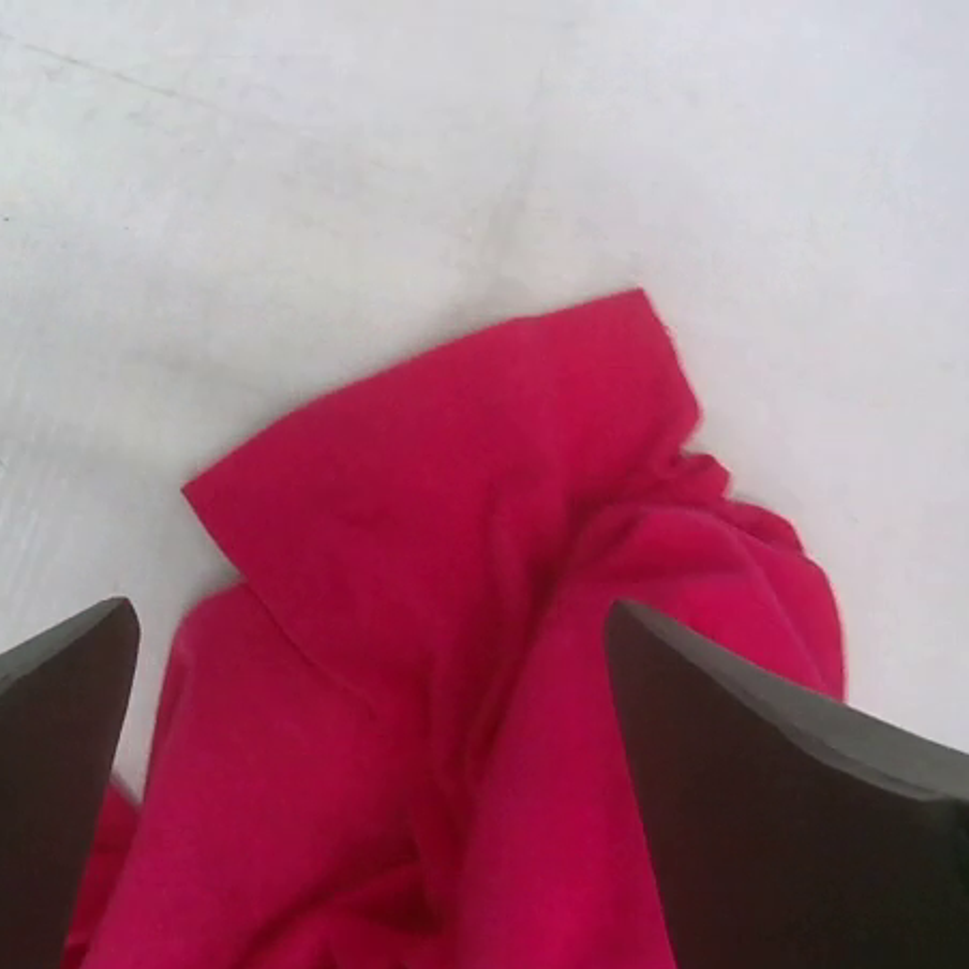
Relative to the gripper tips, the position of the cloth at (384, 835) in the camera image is lower.
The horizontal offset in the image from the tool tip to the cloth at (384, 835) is 6 mm right.
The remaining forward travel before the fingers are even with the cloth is 14 mm.
